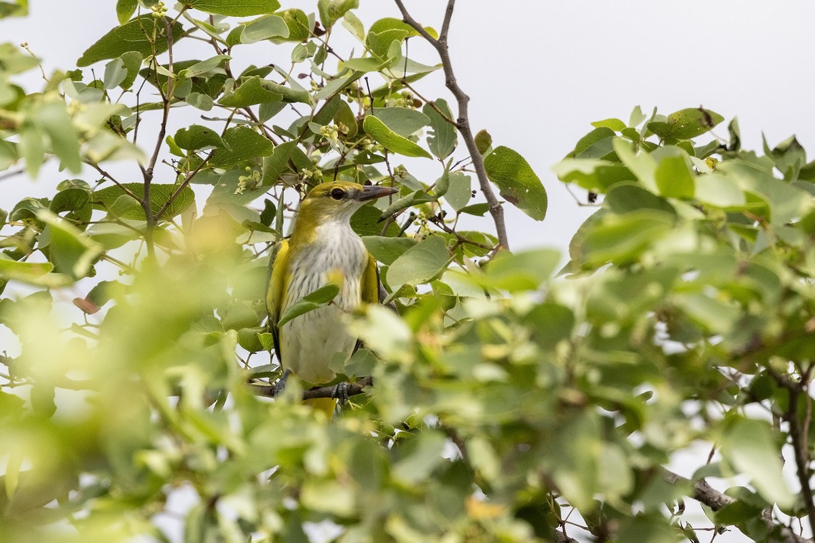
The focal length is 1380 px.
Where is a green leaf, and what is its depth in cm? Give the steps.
Location: (131, 40)
Edges: (77, 61), (180, 24)
Apparent span = √((180 - 77)² + (61 - 24)²) = 109 px
Actual span ≈ 5.5 cm
Distance from the camera = focal length × actual span / apparent span = 1380 × 5.5 / 109 = 69.6 cm
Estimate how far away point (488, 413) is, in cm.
42.9
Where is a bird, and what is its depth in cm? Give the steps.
Location: (314, 270)
Edges: (306, 402), (341, 180)
Apparent span = √((341 - 306)² + (402 - 180)²) = 225 px
Actual span ≈ 14.1 cm
Distance from the camera = focal length × actual span / apparent span = 1380 × 14.1 / 225 = 86.5 cm
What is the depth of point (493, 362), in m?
0.436
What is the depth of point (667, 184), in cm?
45.7
